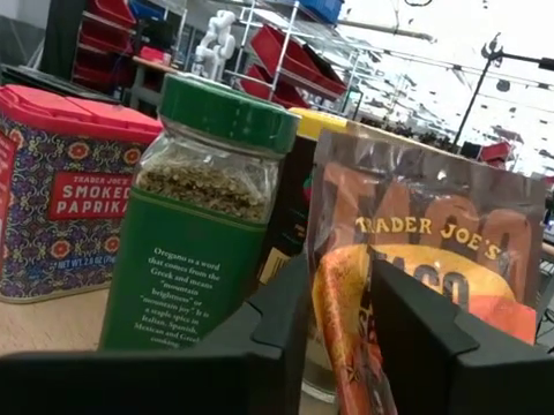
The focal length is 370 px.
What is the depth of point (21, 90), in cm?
15.1
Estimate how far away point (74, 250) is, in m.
0.16
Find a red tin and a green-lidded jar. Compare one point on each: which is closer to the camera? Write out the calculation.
Red tin: pixel (42, 189), depth ≈ 14.4 cm
Green-lidded jar: pixel (200, 225), depth ≈ 11.0 cm
Depths: 11.0 < 14.4
Answer: green-lidded jar
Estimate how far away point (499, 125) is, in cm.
412.3
